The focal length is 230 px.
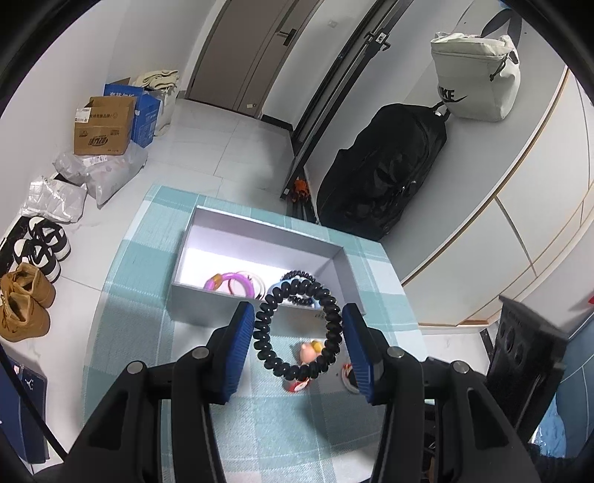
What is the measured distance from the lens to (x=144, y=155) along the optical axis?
0.841 meters

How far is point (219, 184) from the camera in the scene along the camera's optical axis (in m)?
1.064

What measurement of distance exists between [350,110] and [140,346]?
1.280m

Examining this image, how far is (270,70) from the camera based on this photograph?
170.1 cm

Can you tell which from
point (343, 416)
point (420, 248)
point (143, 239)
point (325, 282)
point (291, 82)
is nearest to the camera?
point (343, 416)

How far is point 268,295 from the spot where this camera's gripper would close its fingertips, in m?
0.020

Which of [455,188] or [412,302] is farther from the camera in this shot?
[412,302]

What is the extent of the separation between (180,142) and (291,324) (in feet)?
4.687

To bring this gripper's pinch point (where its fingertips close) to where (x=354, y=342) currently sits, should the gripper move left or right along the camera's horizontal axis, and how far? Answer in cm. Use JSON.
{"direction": "right", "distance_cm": 2.5}

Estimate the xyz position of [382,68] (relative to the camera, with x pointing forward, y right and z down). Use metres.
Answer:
(0.792, 0.423, -0.914)

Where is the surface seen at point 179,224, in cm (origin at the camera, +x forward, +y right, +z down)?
(26.0, -14.7, -3.7)

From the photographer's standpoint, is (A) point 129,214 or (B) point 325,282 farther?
(A) point 129,214

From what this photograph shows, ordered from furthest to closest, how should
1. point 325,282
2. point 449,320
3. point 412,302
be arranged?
point 449,320 → point 412,302 → point 325,282

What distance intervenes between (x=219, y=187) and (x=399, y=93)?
3.036ft

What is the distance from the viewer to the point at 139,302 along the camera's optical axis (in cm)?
17.4

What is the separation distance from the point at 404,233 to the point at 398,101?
55.0cm

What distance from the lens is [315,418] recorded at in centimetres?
17.6

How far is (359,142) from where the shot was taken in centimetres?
57.3

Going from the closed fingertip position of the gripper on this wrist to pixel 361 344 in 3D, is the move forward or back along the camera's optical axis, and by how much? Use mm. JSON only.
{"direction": "back", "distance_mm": 48}

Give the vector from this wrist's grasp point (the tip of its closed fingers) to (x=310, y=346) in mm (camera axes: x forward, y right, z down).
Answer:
(78, 14, 55)

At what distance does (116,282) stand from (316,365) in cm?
19.8

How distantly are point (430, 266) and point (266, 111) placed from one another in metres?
2.252

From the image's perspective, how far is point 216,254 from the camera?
254mm

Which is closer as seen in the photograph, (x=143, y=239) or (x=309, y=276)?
(x=143, y=239)

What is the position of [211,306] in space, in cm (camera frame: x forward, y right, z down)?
(16.8, -6.7, 4.2)

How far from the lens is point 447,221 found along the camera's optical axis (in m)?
0.447

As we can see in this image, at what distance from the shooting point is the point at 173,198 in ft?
0.927
